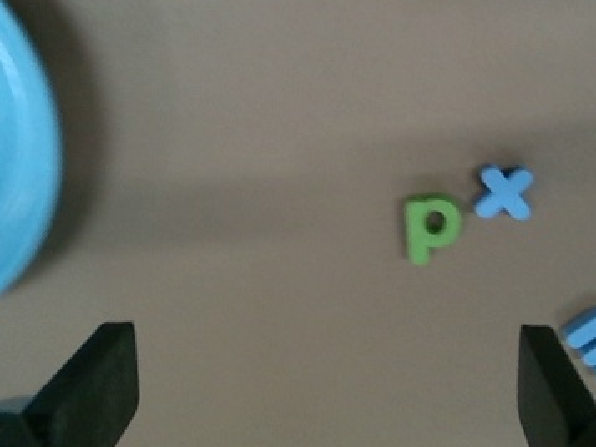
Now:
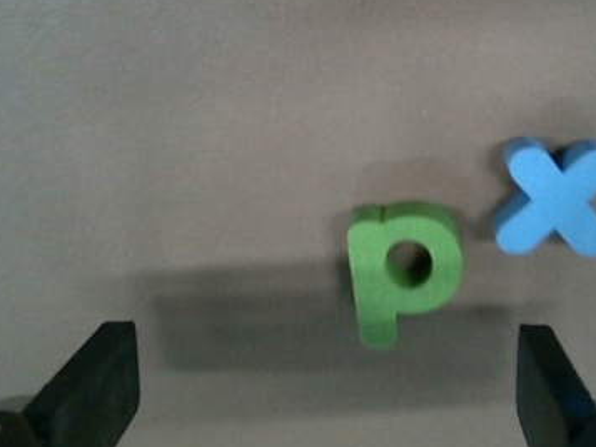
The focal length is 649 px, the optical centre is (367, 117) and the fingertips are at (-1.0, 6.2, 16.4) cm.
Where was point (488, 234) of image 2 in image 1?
[471, 209]
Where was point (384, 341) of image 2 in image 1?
[423, 260]
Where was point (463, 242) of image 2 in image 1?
[461, 212]
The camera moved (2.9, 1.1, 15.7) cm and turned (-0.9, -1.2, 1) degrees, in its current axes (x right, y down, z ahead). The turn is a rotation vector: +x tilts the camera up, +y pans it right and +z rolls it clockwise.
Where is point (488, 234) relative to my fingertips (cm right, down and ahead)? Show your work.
Match in image 1: (471, 209)
Lens distortion: small
With the camera's turn undone = (471, 209) rotated by (0.9, 1.2, -1) degrees = (486, 197)
Parallax in y = 197 - 234 = -37 px
Pixels from centre = 197 - 117 = 80 px
Depth = (focal length · move down - pixels from centre · move ahead) / parallax = (649 · 1.1 - 80 · 15.7) / (-37) = (713.9 - 1256) / (-37) = -542.1 / (-37) = 14.7 cm
Right of the camera = (x - centre x) · depth / focal length = (488 - 367) · 14.7 / 649 = 2.7 cm
Down from the camera = (y - centre y) · depth / focal length = (234 - 117) · 14.7 / 649 = 2.7 cm
From the fingertips = (right, down, depth) - fingertips = (2.7, 2.7, 14.7) - (-1.0, 6.2, 16.4) = (3.7, -3.5, -1.7) cm
Between the fingers? no
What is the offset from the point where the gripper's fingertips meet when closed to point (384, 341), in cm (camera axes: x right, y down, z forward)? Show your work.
Match in image 1: (423, 260)
Lens distortion: small
With the camera's turn undone = (423, 260) rotated by (0.9, 1.2, -1) degrees = (439, 249)
Parallax in y = 249 - 341 = -92 px
Pixels from centre = 249 - 117 = 132 px
Depth = (focal length · move down - pixels from centre · move ahead) / parallax = (649 · 1.1 - 132 · 15.7) / (-92) = (713.9 - 2072.4) / (-92) = -1358.5 / (-92) = 14.8 cm
Right of the camera = (x - centre x) · depth / focal length = (384 - 367) · 14.8 / 649 = 0.4 cm
Down from the camera = (y - centre y) · depth / focal length = (341 - 117) · 14.8 / 649 = 5.1 cm
From the fingertips = (right, down, depth) - fingertips = (0.4, 5.1, 14.8) - (-1.0, 6.2, 16.4) = (1.4, -1.1, -1.6) cm
Between the fingers? maybe
